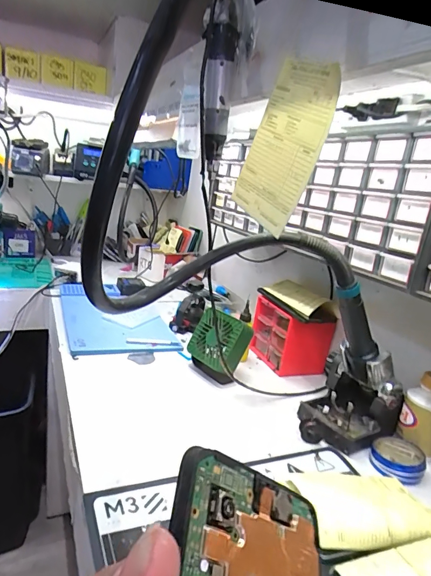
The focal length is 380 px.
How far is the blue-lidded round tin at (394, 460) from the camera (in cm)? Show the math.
Endpoints: (370, 447), (425, 472)
Real size ≈ 8.0 cm
Size in pixels = √((425 − 370)² + (472 − 447)²) = 60 px
Distance = focal length × real size ÷ size in pixels = 380 × 8.0 ÷ 60 = 50.7 cm
